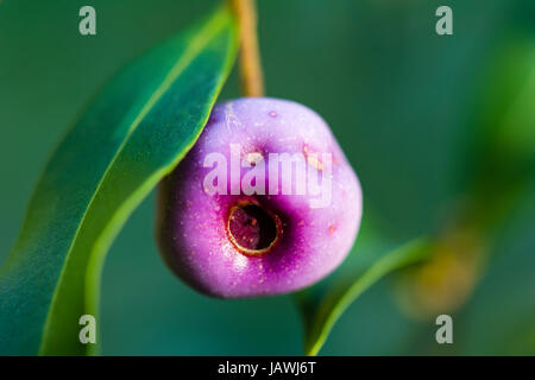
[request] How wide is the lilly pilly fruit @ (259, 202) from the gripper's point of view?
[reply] 0.5 inches
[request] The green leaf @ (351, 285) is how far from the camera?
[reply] 3.5 inches
